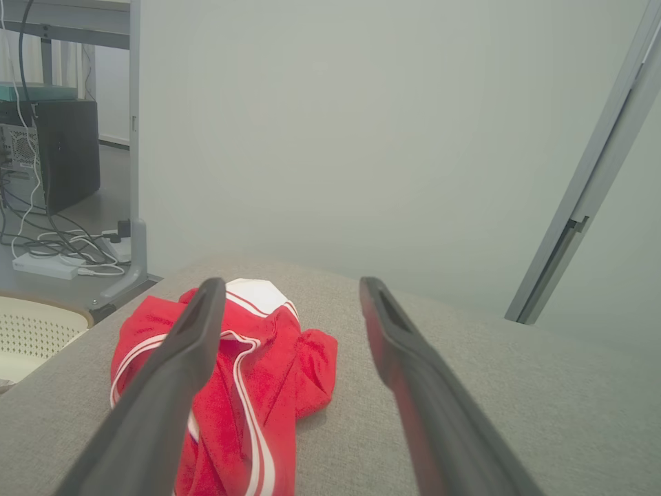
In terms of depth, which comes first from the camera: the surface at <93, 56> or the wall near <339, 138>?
The wall near <339, 138> is closer.
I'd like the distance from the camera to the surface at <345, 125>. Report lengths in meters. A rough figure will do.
Its depth is about 0.72 meters.
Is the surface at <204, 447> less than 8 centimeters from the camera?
No
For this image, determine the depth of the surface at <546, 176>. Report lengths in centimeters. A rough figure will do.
69 centimeters, roughly.
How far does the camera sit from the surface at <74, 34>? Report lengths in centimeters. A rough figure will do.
Roughly 98 centimeters.
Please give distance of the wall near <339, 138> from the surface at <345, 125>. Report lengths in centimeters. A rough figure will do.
I'd say 3 centimeters.
